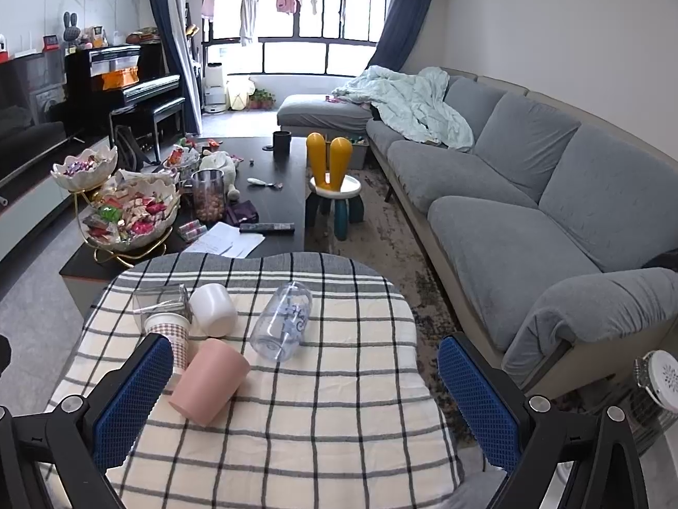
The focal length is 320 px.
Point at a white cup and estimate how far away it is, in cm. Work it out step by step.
Pixel: (212, 307)
Opposite edges: (201, 286), (226, 335)
Size in the image = sqrt((226 - 201)^2 + (335 - 286)^2) = 55 px
Physical size ≈ 8.7 cm
Distance = focal length * physical size / size in the image = 320 * 8.7 / 55 = 50.6 cm
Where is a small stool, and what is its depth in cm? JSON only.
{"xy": [319, 197], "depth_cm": 157.9}
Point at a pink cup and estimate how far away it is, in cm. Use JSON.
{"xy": [218, 368], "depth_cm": 36.9}
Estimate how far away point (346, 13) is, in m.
3.74
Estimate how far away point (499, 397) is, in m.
0.07
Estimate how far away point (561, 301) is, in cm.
46.2
